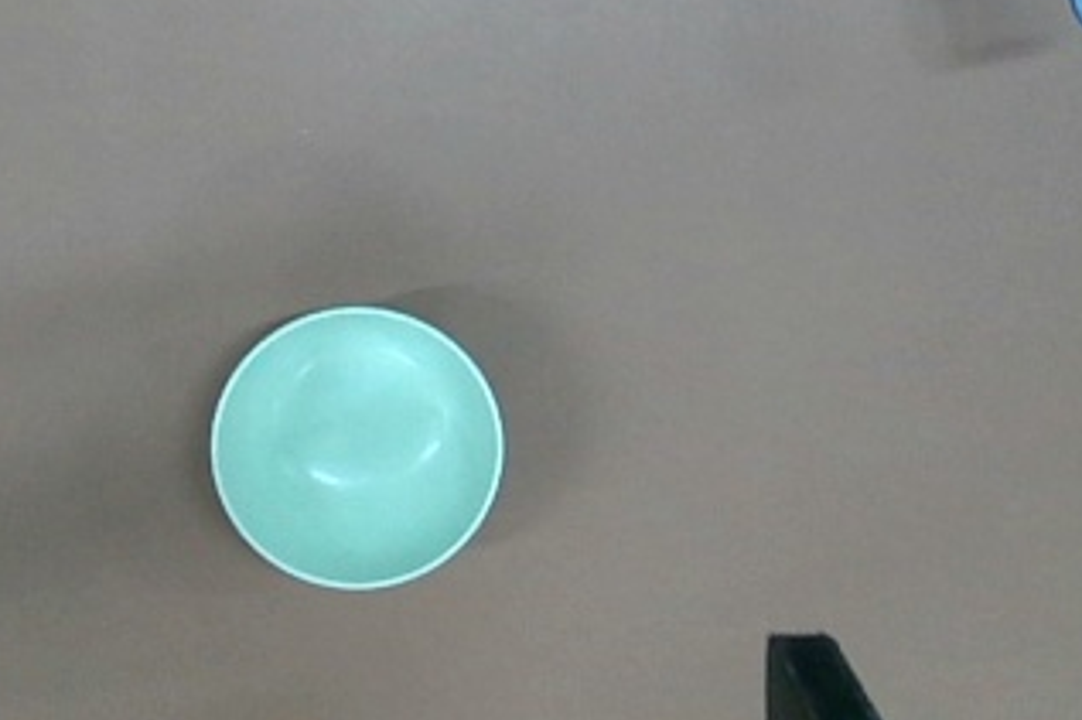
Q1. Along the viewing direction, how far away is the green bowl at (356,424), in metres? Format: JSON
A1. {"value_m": 0.65}

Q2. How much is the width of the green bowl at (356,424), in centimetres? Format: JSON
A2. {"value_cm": 14}

